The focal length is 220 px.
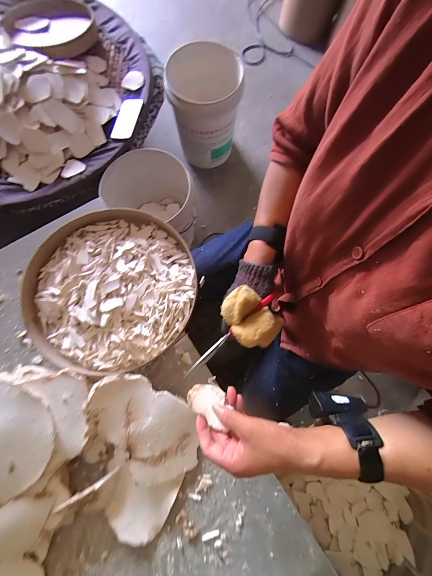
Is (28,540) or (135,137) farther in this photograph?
(135,137)

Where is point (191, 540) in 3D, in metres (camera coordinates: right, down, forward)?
(-0.039, 0.396, 0.367)

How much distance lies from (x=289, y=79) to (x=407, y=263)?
4.401ft

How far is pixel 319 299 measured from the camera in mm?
328

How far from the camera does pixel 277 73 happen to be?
1061 mm

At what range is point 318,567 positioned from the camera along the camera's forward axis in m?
0.373

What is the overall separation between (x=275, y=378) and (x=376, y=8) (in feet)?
1.691

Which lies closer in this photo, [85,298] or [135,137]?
[85,298]

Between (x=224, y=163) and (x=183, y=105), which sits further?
(x=224, y=163)

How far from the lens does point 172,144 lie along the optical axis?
1.052 metres

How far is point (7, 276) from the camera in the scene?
44.4 centimetres

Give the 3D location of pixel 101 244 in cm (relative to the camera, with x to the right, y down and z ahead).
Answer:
(-22.5, -8.6, 43.6)

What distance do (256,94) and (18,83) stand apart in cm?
93.2

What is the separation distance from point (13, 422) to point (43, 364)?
0.101 meters

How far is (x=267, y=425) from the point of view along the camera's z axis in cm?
28.2

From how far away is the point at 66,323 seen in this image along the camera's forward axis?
1.332 feet

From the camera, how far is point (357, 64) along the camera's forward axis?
188mm

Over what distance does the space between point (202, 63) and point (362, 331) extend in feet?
3.354

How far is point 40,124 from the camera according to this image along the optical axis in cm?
63.1

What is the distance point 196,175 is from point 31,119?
1.963 feet

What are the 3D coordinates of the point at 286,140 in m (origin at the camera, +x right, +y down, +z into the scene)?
(0.099, -0.208, 0.308)

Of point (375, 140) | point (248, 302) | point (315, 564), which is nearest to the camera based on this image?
point (375, 140)

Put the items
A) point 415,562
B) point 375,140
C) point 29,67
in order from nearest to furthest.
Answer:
point 375,140
point 29,67
point 415,562
